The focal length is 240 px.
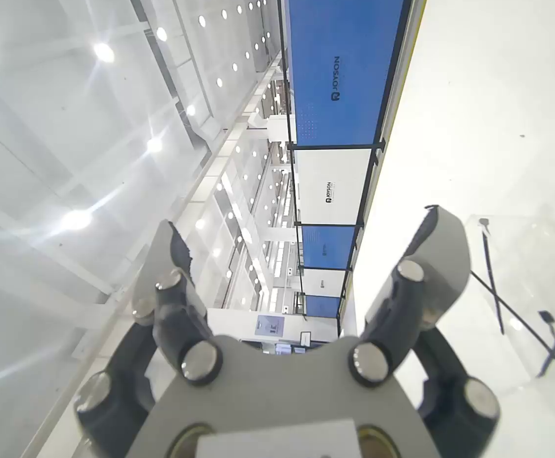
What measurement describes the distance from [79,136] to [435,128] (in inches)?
126.01

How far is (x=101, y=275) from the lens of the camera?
2.956 meters

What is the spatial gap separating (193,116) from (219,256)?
2.757 metres

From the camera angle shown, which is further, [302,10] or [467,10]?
[302,10]

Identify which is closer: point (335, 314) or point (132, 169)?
point (132, 169)

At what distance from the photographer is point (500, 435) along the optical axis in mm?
179

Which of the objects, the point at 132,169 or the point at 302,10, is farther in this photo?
the point at 132,169

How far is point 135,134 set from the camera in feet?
9.414

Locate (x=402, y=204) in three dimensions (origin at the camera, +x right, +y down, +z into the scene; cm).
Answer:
(23.0, -4.7, 38.3)

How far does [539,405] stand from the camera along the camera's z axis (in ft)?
0.478

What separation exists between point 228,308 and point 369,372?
18.584ft

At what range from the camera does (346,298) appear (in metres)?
4.789

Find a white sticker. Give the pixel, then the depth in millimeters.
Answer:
[277, 450], 48 millimeters

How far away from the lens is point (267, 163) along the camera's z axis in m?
5.344

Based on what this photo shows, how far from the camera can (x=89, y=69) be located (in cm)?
229.3

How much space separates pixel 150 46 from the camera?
2819 millimetres

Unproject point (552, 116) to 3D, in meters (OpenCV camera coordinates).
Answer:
(0.181, -0.073, 0.125)

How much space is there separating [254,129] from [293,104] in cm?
292.4
